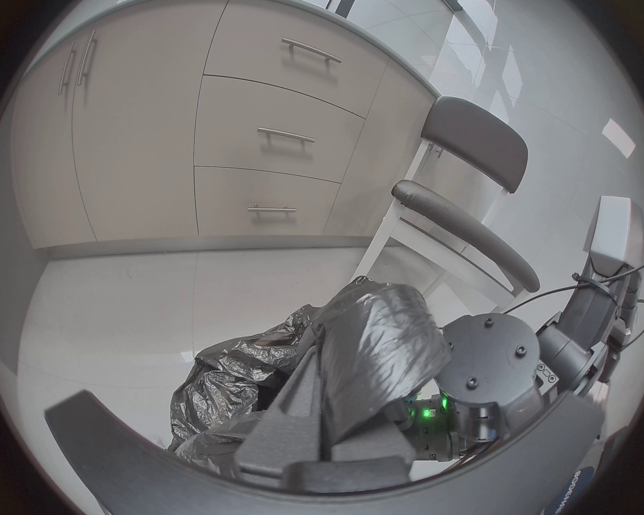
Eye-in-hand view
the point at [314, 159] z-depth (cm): 48
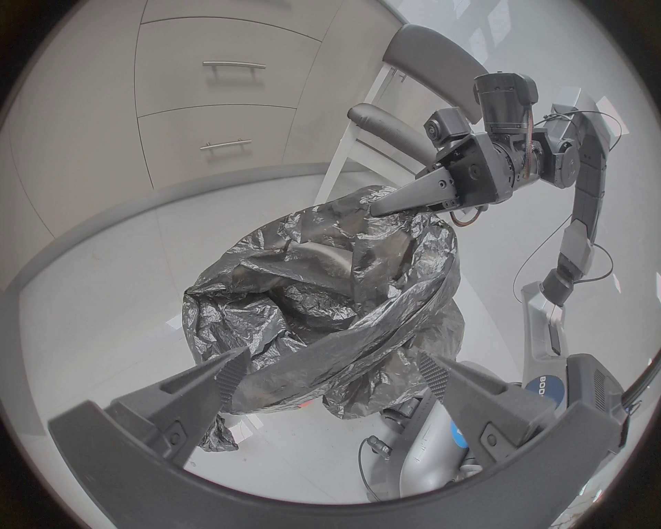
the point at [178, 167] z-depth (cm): 37
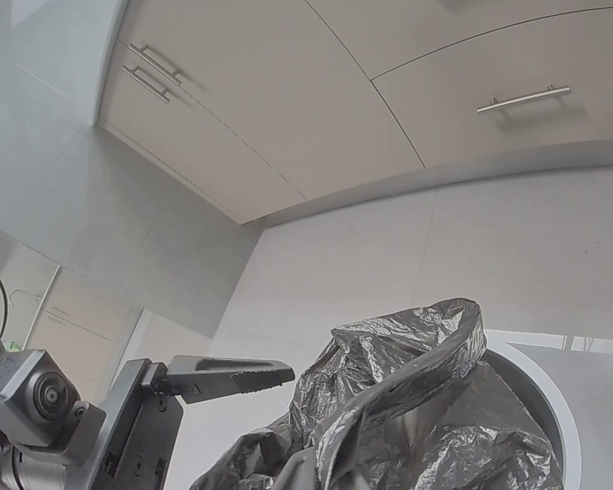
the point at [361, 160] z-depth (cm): 64
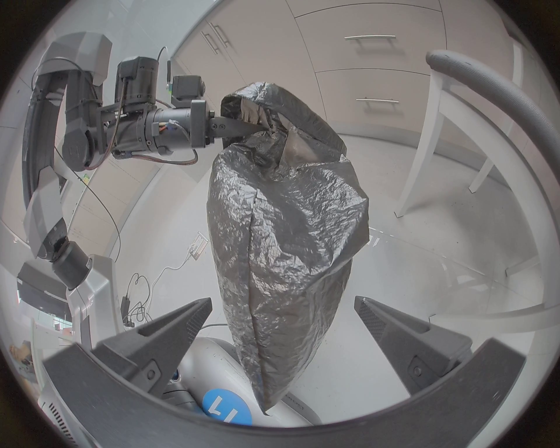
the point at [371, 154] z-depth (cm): 54
